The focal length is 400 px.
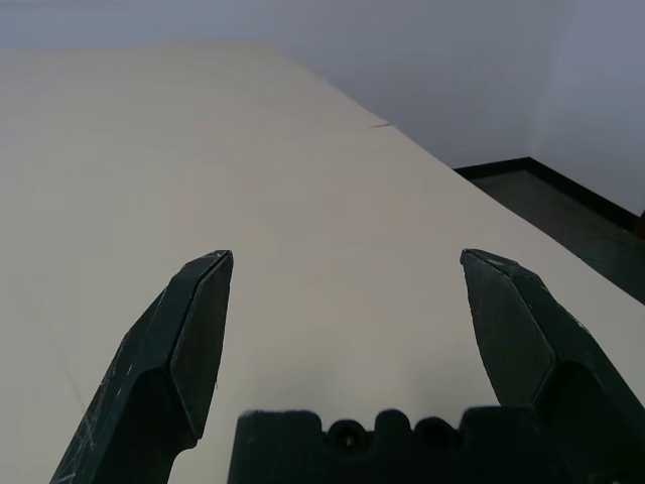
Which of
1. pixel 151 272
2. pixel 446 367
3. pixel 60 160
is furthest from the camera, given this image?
pixel 60 160

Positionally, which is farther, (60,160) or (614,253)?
(614,253)

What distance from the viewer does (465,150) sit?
162.0 cm

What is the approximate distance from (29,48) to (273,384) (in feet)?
3.24

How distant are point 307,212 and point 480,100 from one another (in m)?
1.41

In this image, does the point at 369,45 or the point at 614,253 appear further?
the point at 614,253

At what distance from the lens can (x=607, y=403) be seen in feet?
0.23

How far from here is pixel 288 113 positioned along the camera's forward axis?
0.54 m

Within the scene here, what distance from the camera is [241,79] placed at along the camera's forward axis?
67.8cm

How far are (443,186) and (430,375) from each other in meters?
0.22

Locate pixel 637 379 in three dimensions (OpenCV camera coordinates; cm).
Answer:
(17.2, 7.4, 20.9)

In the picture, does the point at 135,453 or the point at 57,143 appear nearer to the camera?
the point at 135,453

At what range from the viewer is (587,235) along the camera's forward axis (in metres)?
1.56

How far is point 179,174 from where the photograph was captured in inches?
15.05

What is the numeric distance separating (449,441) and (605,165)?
182.8 centimetres

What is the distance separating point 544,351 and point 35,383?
0.23 metres

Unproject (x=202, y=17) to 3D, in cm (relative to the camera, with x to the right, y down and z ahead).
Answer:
(-27.1, -53.3, 93.9)

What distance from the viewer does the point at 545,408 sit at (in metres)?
0.08

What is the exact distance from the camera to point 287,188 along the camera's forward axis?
1.203ft

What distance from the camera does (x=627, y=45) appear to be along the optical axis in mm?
1311

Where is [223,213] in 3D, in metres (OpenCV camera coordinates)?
(-0.077, -0.023, 0.329)

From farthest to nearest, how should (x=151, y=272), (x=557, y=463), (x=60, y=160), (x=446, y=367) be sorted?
(x=60, y=160) → (x=151, y=272) → (x=446, y=367) → (x=557, y=463)

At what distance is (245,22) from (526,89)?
3.755 feet
